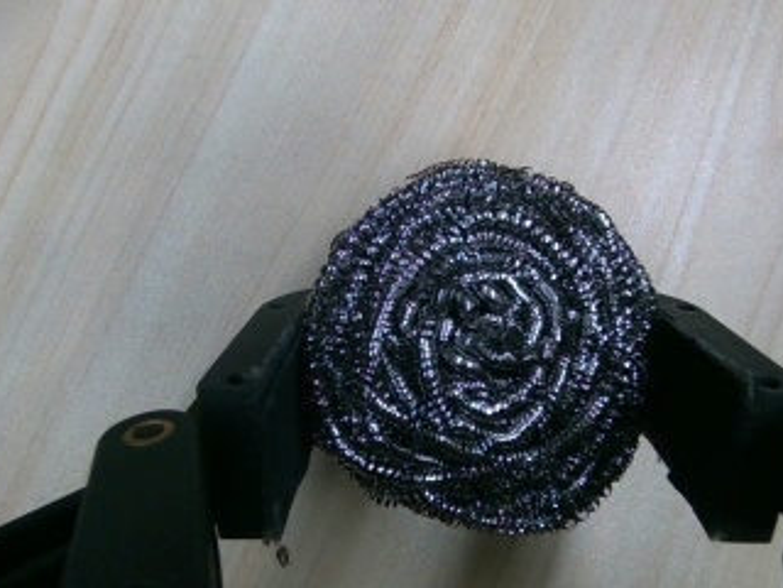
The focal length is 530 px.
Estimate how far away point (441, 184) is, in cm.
8.1
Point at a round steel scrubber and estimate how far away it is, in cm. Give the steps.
Location: (483, 300)
Edges: (456, 522), (497, 164)
Size in the image = √((497 - 456)² + (522 - 164)²) = 360 px
Physical size ≈ 5.4 cm
Depth = focal length × physical size / size in the image = 530 × 5.4 / 360 = 8.0 cm
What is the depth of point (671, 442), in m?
0.082
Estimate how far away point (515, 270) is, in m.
0.078
